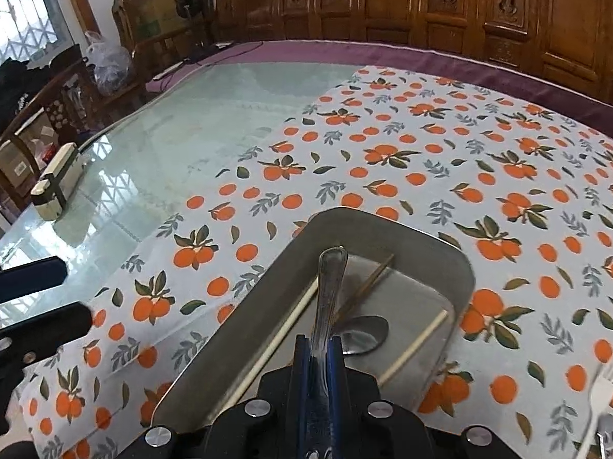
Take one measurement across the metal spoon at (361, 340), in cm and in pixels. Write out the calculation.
True size ≈ 2.8 cm
Opposite edges: (357, 316), (364, 354)
Size in the image = √((364 - 357)² + (354 - 316)²) = 39 px
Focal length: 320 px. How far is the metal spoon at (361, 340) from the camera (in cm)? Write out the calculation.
Distance from the camera = focal length × true size / size in the image = 320 × 2.8 / 39 = 23.0 cm
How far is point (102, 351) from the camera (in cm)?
24.9
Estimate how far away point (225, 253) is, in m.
0.297
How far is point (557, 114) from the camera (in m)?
0.383
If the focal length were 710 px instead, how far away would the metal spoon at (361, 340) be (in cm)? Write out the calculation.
Distance from the camera = focal length × true size / size in the image = 710 × 2.8 / 39 = 51.0 cm
